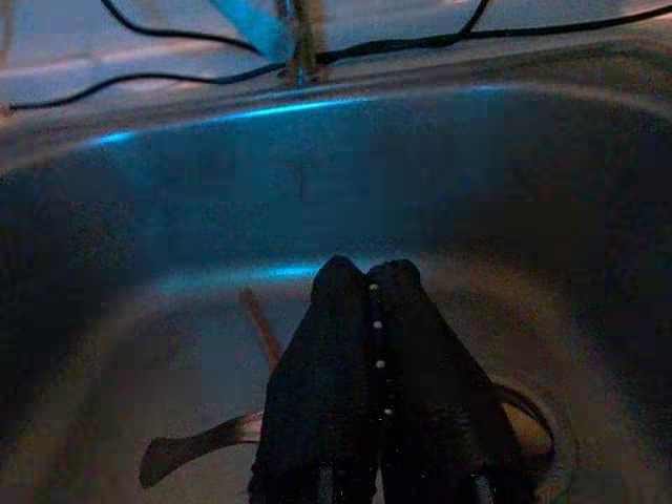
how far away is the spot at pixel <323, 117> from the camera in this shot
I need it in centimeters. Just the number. 30.6
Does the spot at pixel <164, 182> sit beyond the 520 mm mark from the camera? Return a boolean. False
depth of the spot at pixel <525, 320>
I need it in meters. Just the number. 0.321
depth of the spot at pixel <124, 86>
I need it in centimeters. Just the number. 38.3
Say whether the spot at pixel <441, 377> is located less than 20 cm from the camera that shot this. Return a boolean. True
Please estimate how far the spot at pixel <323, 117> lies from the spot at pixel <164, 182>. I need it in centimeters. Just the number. 14.1
